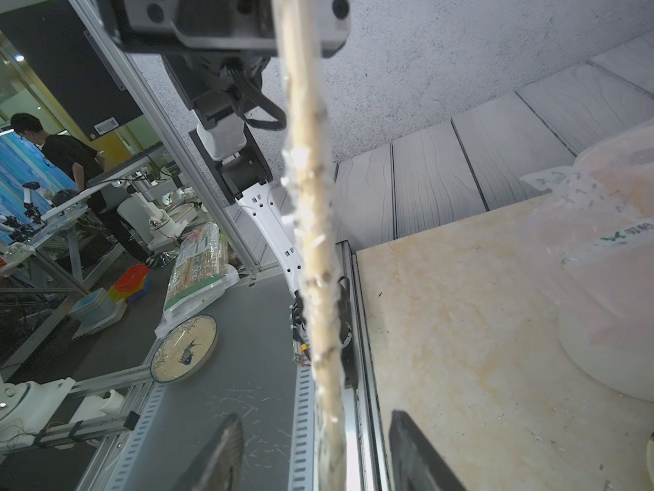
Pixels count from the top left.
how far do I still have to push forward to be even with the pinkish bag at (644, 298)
132 mm

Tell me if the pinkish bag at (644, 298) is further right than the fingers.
Yes

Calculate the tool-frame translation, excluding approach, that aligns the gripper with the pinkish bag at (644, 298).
Right 270 mm, down 39 mm

